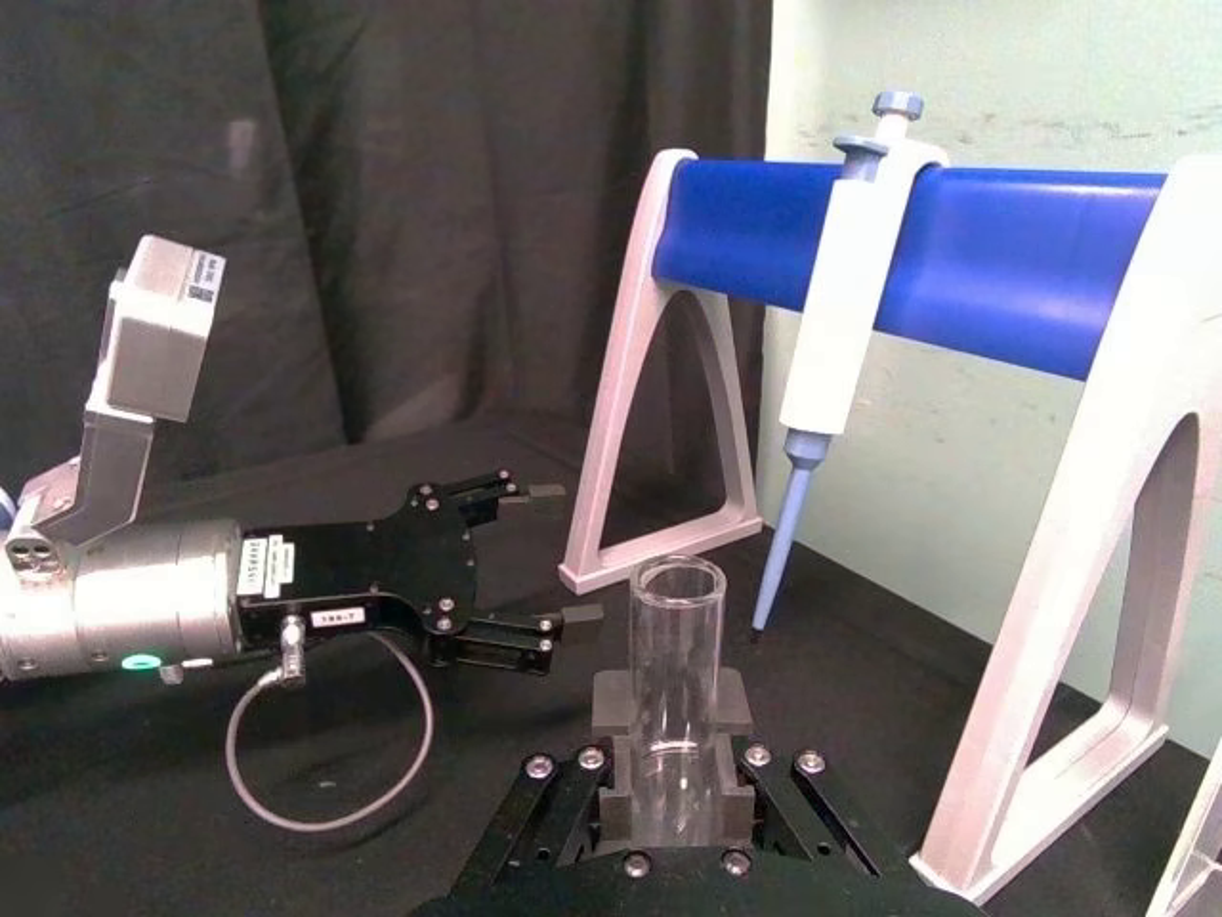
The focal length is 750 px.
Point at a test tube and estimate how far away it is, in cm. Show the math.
Pixel: (676, 591)
Edges: (634, 701), (715, 701)
Size in the image = 715 - 634 = 81 px
Real size: about 1.5 cm
Depth = focal length * real size / size in the image = 750 * 1.5 / 81 = 13.9 cm
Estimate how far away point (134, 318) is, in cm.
20.6
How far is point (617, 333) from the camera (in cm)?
47.0
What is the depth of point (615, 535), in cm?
58.6
